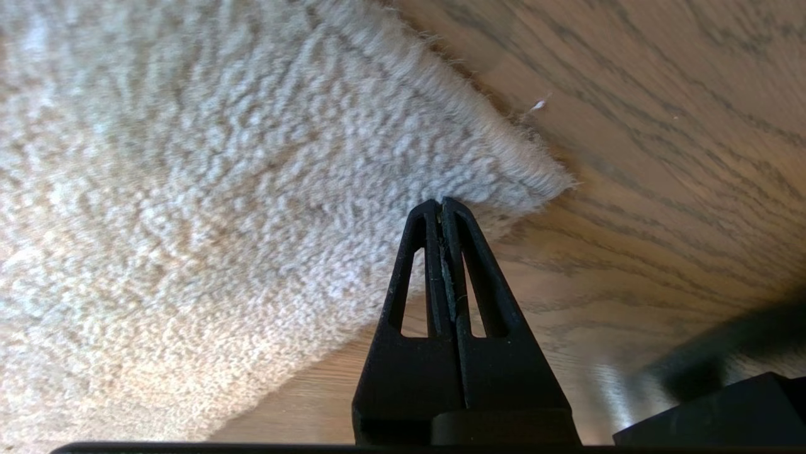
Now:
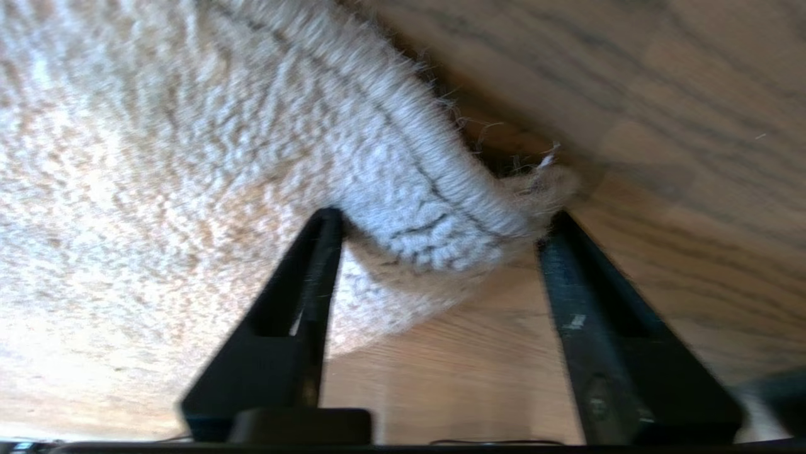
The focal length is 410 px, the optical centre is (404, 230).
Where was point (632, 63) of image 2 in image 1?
[589, 53]
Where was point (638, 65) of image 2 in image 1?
[593, 55]
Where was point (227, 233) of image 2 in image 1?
[208, 234]
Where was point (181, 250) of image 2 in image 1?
[148, 260]
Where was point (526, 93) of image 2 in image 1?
[507, 79]
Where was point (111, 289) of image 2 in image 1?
[46, 316]
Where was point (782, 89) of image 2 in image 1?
[688, 78]
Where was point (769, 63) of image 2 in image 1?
[680, 56]
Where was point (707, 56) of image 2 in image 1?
[641, 49]
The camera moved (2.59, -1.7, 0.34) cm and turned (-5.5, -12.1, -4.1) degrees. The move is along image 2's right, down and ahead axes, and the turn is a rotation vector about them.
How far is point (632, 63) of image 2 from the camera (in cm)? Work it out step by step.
Same point in image 1: (589, 53)
Lens distortion: small
Without the rotation = (589, 53) rotated by (5.5, 12.1, 4.1) degrees = (737, -5)
Shift in x = 737 - 632 = 105 px
Pixels from centre = 737 - 404 = 333 px
Depth = (focal length * move right - pixels from centre * move ahead) / shift = (410 * 2.59 - 333 * 0.34) / 105 = (1061.9 - 113.22) / 105 = 948.68 / 105 = 9.0 cm
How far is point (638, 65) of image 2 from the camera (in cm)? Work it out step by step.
Same point in image 1: (593, 55)
Lens distortion: small
Without the rotation = (593, 55) rotated by (5.5, 12.1, 4.1) degrees = (742, -3)
Shift in x = 742 - 638 = 104 px
Pixels from centre = 742 - 404 = 338 px
Depth = (focal length * move right - pixels from centre * move ahead) / shift = (410 * 2.59 - 338 * 0.34) / 104 = (1061.9 - 114.92) / 104 = 946.98 / 104 = 9.1 cm
